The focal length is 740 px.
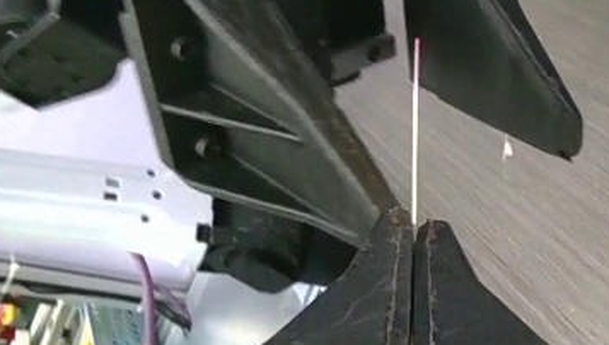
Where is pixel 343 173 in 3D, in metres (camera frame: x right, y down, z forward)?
(0.010, 0.000, 0.177)

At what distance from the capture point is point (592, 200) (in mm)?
429

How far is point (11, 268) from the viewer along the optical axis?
80.7 cm

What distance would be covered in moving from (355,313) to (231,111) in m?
0.119

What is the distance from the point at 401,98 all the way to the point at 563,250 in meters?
0.245

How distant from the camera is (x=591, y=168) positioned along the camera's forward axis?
436 mm

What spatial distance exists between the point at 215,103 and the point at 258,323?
1.834 ft

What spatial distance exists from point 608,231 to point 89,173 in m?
0.340

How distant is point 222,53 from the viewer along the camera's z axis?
0.205 metres

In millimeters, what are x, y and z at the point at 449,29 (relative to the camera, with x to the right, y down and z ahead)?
(44, -43, 218)

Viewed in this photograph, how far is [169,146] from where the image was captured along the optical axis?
0.215m

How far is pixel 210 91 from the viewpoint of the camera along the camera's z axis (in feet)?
0.696

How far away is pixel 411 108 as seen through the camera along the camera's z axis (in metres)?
0.628

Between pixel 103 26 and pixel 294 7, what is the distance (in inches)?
4.64

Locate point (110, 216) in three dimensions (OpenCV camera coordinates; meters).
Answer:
(-0.127, 0.028, 0.523)

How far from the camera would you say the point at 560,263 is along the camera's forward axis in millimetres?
440

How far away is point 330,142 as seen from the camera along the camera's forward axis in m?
0.177

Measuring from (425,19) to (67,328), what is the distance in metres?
1.002
